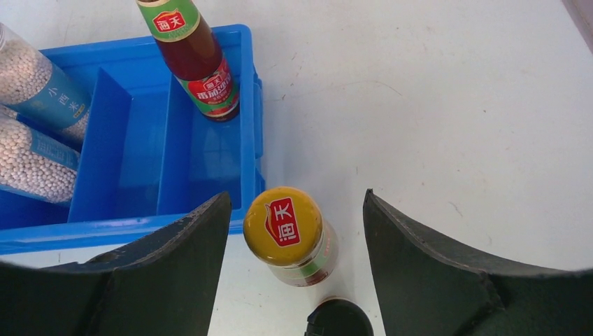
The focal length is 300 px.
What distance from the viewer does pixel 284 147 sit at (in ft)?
1.12

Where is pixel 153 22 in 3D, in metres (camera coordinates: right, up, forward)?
(-0.109, 0.109, 0.224)

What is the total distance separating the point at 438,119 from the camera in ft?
1.10

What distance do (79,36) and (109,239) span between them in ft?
1.04

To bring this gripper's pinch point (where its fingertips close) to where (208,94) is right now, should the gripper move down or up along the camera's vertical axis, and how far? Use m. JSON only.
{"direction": "up", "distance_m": 0.089}

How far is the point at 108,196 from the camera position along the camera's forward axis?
0.32m

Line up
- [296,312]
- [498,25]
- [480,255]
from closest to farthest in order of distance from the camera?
[480,255], [296,312], [498,25]

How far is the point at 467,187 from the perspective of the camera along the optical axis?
30.7cm

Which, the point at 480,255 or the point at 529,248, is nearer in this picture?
the point at 480,255

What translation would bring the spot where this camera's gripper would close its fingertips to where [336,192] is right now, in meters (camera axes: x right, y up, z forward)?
(0.041, -0.009, 0.168)

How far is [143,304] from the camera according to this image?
66 millimetres

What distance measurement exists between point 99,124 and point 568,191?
48.5cm

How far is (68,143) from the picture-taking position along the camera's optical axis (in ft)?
1.11

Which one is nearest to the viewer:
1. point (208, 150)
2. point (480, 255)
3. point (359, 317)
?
point (480, 255)

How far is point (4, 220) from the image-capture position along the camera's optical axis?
286mm

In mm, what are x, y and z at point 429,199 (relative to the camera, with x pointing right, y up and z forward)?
(133, -32, 307)

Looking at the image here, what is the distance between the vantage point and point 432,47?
1.217 feet

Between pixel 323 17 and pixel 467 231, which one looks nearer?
pixel 467 231

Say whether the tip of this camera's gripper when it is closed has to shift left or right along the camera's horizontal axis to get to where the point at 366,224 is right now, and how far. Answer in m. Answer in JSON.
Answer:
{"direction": "right", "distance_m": 0.034}

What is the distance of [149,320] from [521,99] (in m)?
0.41

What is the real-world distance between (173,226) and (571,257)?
1.145 ft

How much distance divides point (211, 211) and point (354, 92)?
281mm

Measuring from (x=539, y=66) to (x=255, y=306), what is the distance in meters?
0.41

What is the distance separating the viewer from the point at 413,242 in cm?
8.7

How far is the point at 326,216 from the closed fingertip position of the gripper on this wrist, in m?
0.17

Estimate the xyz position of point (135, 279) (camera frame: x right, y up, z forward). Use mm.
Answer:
(-34, -23, 63)

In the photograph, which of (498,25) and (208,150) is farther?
(498,25)
